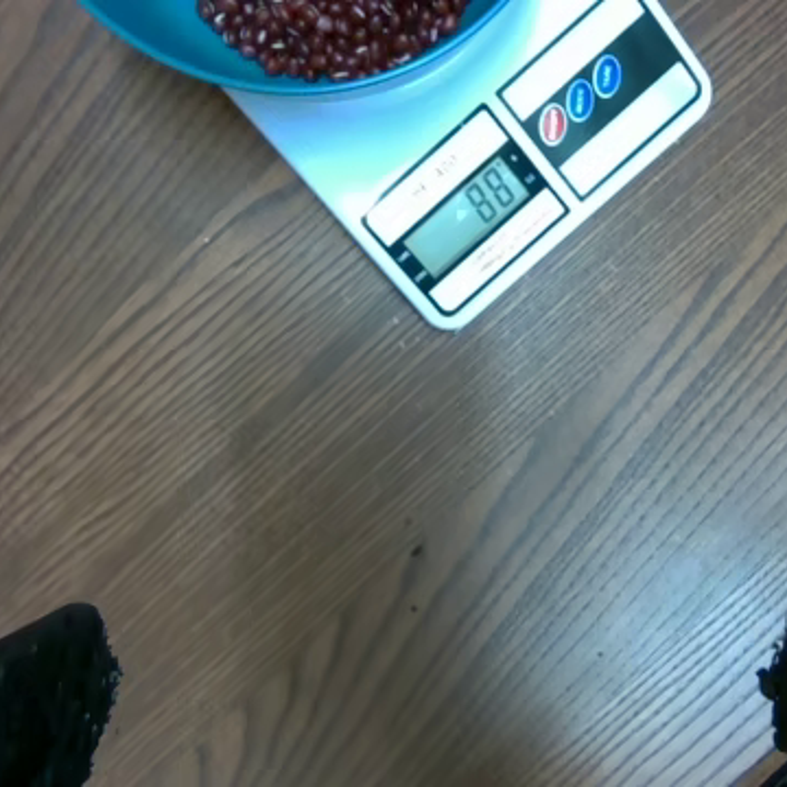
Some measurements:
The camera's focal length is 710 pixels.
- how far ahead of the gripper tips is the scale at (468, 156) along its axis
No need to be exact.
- 0.23 m
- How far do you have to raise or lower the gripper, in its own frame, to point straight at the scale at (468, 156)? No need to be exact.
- up: 0.03 m
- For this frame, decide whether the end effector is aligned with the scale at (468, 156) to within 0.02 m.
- no
